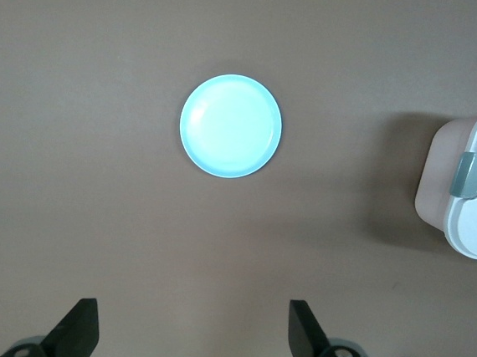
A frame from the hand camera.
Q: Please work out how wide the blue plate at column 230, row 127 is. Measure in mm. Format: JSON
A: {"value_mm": 187}
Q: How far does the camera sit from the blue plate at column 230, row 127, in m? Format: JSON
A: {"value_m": 0.604}
